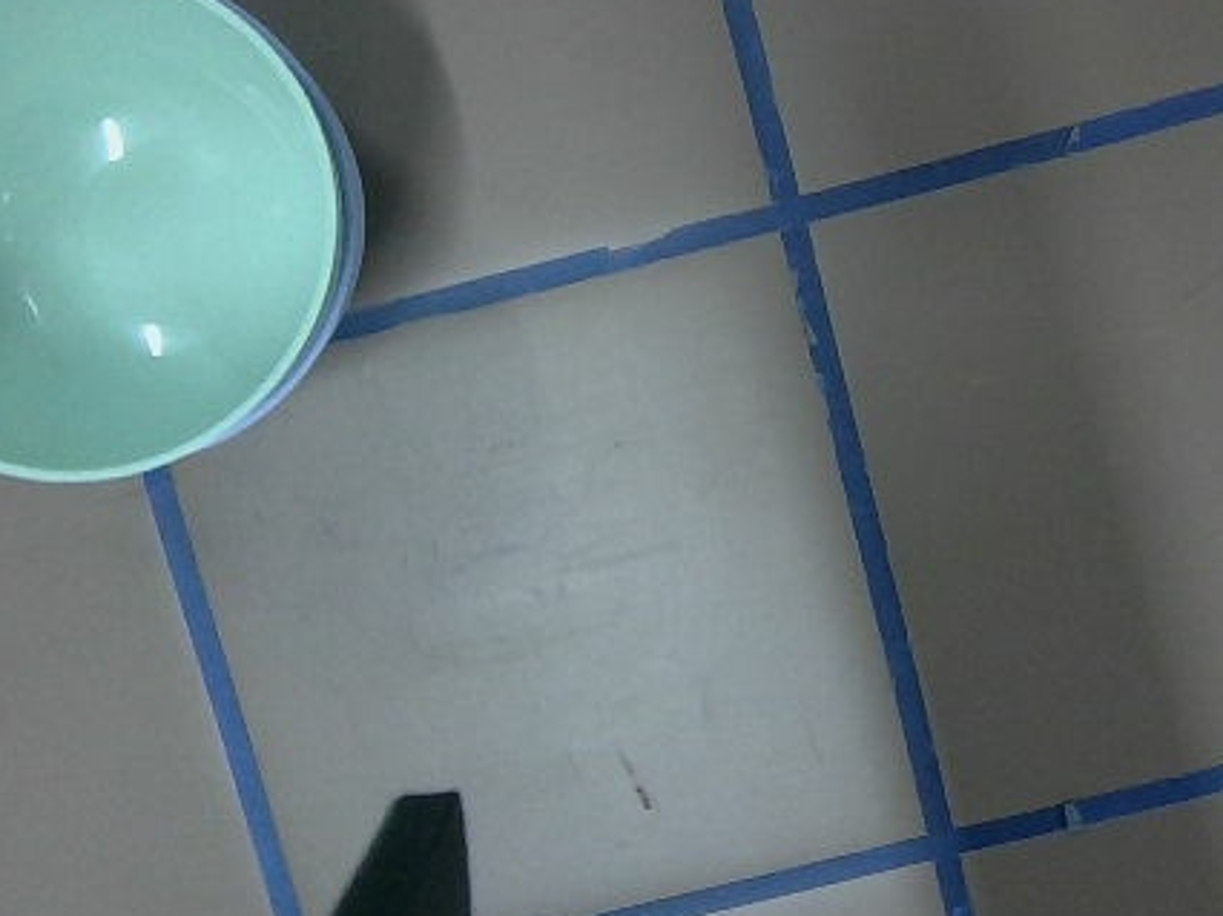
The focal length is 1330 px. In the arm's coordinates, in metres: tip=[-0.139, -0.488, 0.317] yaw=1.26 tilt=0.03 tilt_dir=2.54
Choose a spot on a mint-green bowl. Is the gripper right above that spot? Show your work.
Mint-green bowl: pixel (99, 202)
Going straight down, the gripper lands at: (794, 429)
Error right in the image ≈ -0.233 m
Error up in the image ≈ 0.086 m
Image right, in the arm's axes = (cos(yaw), sin(yaw)) = (cos(1.26), sin(1.26)) = (0.306, 0.952)
Image up, in the arm's axes = (-sin(yaw), cos(yaw)) = (-0.952, 0.306)
Move = error right · image right + error up · image up = -0.233 · (0.306, 0.952) + 0.086 · (-0.952, 0.306) = (-0.153, -0.196) m
New position = tip + move = (-0.139, -0.488) + (-0.153, -0.196) = (-0.292, -0.684) m
Length of the move = √((-0.153)² + (-0.196)²) = 0.249 m
Lined up (within 0.02 m)? 0.249 ≥ 0.02, so no
